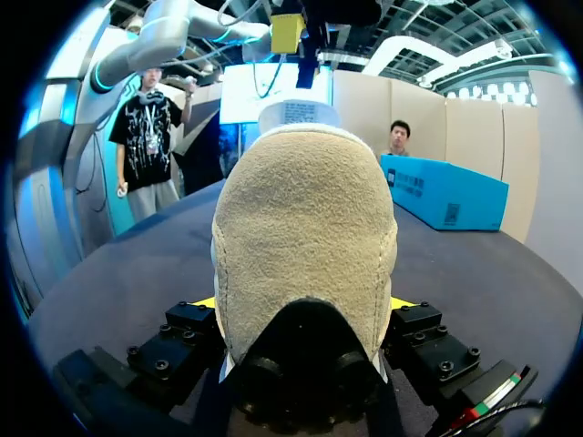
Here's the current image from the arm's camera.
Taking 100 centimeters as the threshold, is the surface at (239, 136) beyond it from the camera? Yes
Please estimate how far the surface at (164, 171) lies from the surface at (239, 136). Approx. 103.5 centimeters
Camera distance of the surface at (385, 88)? Approx. 156.9 centimeters
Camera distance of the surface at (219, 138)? Approx. 186.0 centimeters
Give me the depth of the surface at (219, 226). Approx. 6.6 centimeters
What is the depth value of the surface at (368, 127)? Approx. 175.4 centimeters
